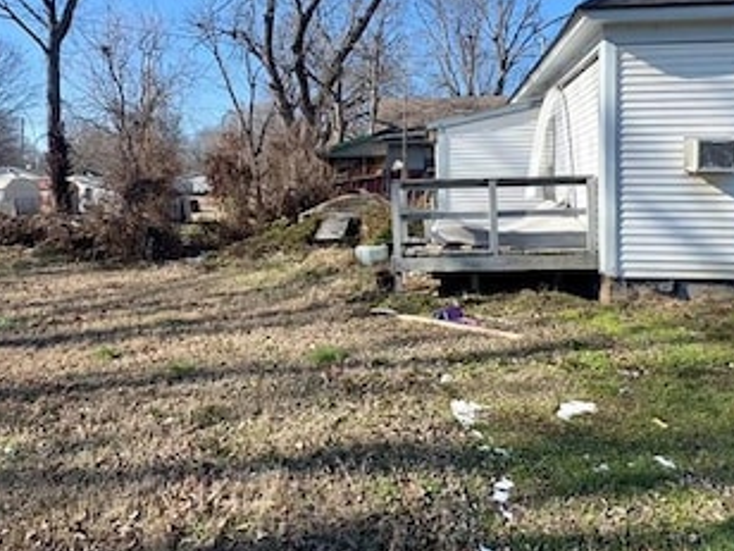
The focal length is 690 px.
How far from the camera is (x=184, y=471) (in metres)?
3.52

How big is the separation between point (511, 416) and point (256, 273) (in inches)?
300

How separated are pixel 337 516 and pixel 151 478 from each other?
99 centimetres

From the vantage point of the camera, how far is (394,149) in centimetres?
2198

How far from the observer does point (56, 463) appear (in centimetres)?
364

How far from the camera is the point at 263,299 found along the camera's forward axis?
8750 millimetres

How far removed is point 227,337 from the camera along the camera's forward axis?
6.56m

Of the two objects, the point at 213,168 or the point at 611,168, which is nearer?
the point at 611,168

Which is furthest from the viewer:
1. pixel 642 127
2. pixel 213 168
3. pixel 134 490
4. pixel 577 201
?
pixel 213 168

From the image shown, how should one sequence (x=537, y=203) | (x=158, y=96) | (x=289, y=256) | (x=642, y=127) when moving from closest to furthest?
1. (x=642, y=127)
2. (x=537, y=203)
3. (x=289, y=256)
4. (x=158, y=96)

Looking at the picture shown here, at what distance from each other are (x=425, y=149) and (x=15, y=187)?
72.5 ft

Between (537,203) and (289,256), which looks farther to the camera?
(289,256)

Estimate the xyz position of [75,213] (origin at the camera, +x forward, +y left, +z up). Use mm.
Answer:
(14933, 6446, 1423)

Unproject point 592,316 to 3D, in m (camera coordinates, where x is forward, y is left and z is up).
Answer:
(6.96, -2.22, -0.36)

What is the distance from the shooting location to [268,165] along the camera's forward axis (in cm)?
1608

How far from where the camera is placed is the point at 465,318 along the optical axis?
703 cm

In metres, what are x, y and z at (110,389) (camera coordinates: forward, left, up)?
(4.92, 1.80, -0.77)

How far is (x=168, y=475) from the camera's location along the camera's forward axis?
11.4ft

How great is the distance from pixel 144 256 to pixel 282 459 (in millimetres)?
11095

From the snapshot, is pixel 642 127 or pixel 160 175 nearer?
pixel 642 127

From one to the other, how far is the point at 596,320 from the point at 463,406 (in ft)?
9.21

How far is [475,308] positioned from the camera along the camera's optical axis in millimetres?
7476

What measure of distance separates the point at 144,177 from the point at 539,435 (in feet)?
37.8
